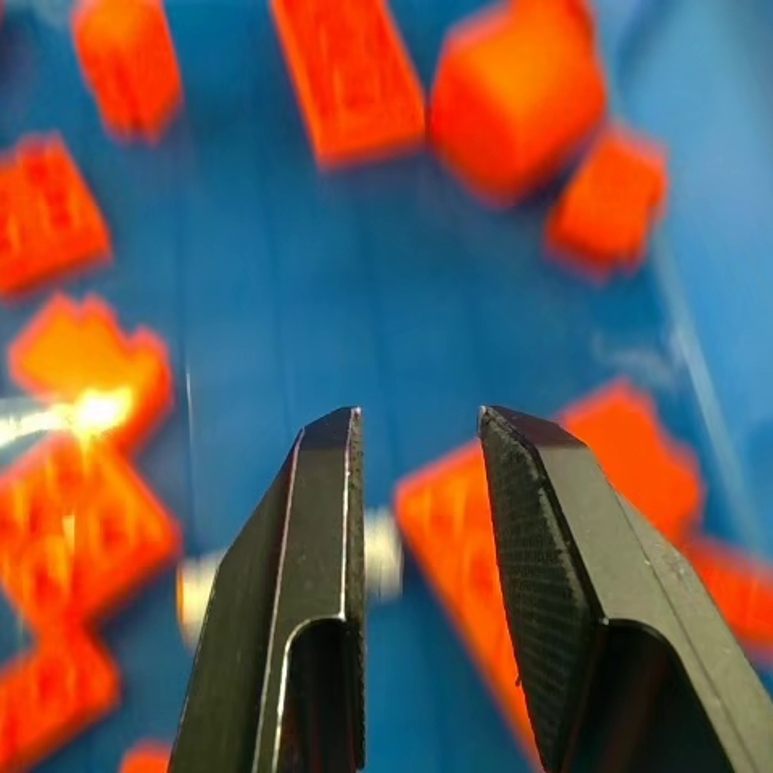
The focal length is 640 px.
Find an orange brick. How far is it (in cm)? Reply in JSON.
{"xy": [358, 89], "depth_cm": 18.4}
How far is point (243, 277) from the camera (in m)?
0.176
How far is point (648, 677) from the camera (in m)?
0.060
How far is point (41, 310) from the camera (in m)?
0.169
